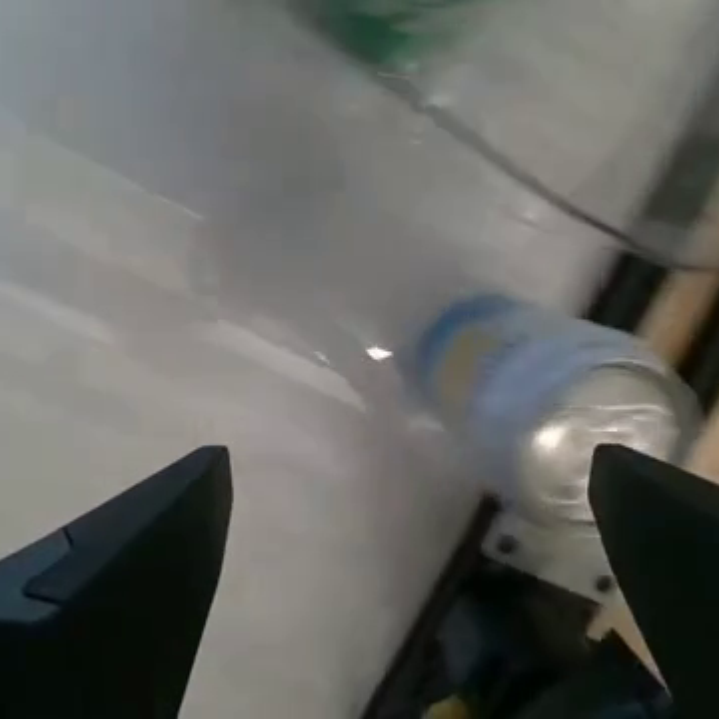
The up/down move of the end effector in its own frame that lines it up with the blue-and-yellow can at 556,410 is 26 mm down.
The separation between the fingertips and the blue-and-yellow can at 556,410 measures 97 mm.
